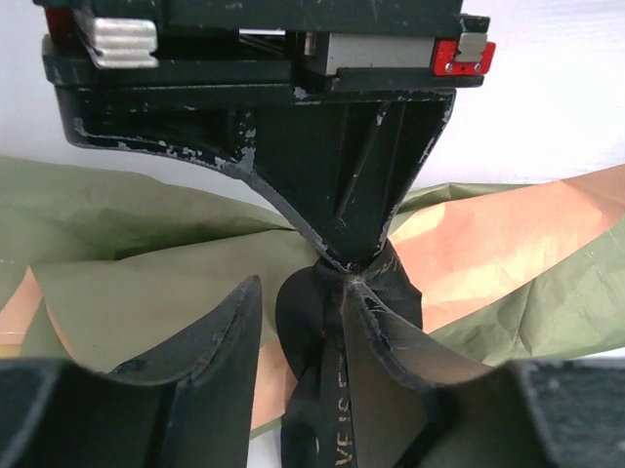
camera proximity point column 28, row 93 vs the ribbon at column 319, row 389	The ribbon at column 319, row 389
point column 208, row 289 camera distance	20.7 cm
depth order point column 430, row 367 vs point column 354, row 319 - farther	Point column 354, row 319
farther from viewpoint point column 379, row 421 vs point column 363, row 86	Point column 363, row 86
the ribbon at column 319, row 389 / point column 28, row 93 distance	31.9 cm
